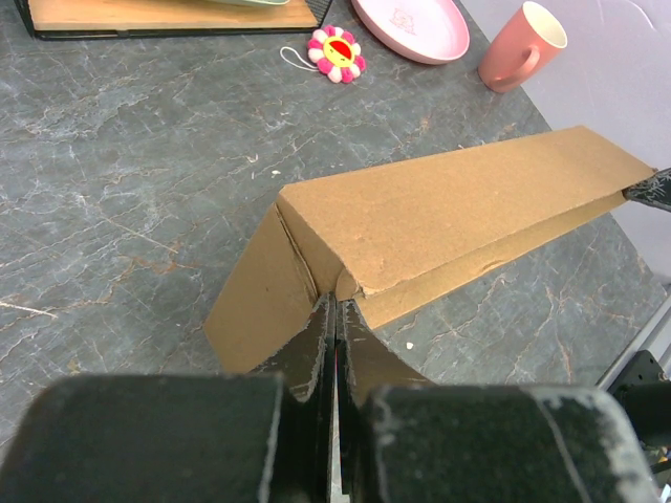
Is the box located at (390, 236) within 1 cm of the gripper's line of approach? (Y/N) N
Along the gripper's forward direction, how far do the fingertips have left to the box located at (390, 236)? 0.9 in
